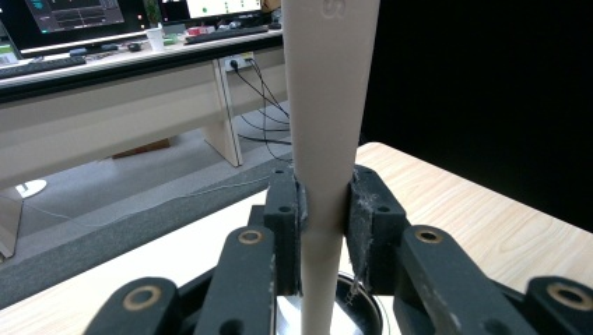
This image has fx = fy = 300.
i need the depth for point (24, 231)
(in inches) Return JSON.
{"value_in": 55}
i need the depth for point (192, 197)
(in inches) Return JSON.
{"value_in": 61}
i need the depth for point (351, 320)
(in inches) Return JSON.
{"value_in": 14}
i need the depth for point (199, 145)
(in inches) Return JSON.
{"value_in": 79}
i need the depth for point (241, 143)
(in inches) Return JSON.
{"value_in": 79}
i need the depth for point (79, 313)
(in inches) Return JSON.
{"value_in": 15}
